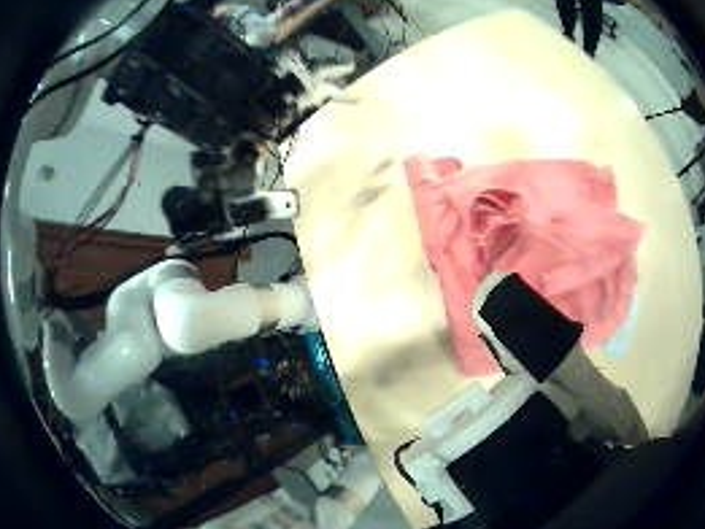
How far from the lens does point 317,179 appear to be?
1.391ft

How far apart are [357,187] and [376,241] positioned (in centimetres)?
11.2

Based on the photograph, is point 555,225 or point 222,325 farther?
point 222,325

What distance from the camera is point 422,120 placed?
0.954 ft

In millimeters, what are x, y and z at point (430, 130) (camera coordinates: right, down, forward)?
(130, -225, 284)

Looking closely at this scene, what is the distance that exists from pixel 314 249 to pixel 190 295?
0.803 ft

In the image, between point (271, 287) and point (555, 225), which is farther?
point (271, 287)

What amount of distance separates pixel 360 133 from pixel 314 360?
530 millimetres

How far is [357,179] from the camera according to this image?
365 millimetres

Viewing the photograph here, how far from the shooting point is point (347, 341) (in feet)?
1.23

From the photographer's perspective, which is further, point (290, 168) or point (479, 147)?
point (290, 168)

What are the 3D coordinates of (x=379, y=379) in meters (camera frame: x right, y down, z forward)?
(0.045, 0.206, 0.337)

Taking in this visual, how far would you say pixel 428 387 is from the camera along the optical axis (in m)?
0.29

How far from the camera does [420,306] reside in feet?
0.98

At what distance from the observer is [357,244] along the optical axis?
14.28 inches

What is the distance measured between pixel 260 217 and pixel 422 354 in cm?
29.4

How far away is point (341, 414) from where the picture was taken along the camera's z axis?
444 mm
